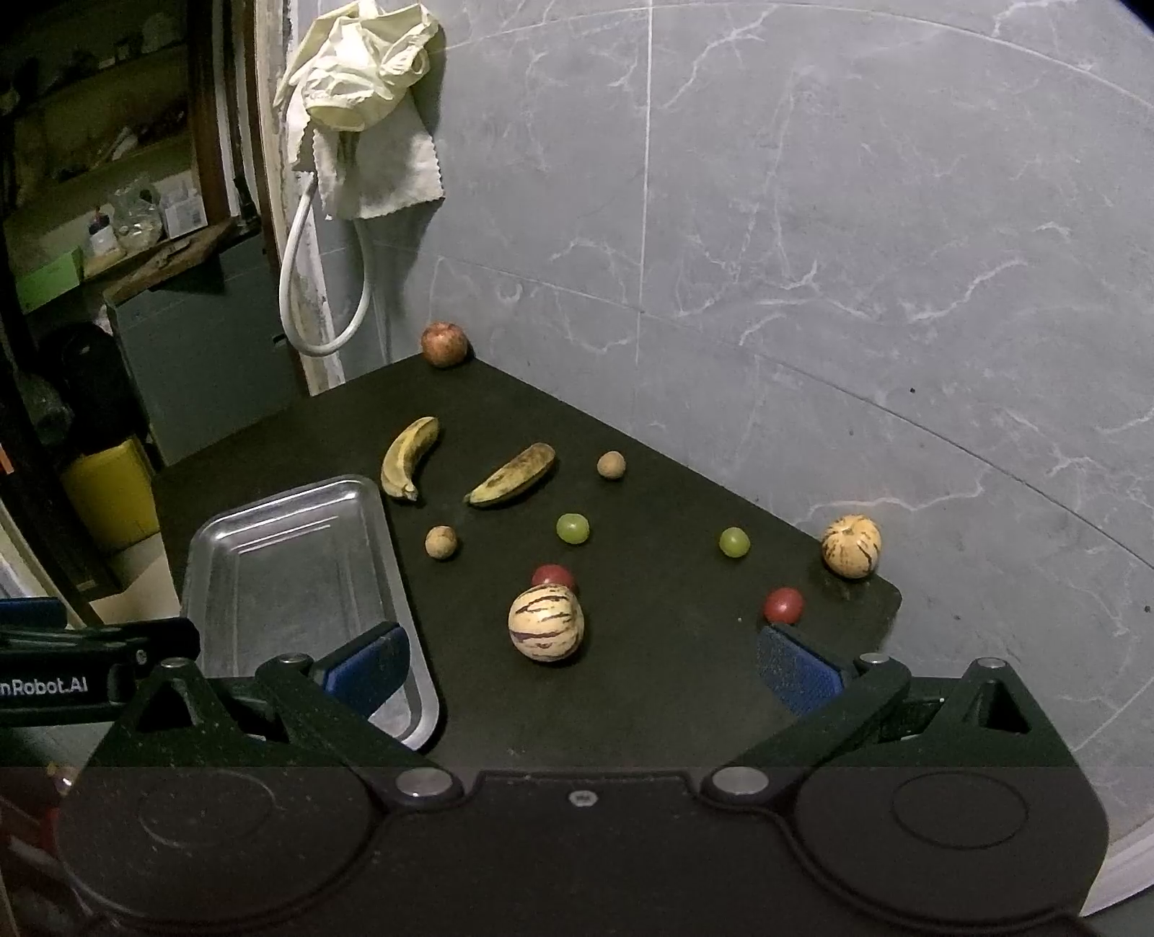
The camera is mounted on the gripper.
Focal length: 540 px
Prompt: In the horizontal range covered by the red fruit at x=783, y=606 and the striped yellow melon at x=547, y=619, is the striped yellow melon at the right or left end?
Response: left

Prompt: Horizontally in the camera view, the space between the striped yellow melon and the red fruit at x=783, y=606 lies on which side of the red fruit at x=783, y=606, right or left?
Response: left

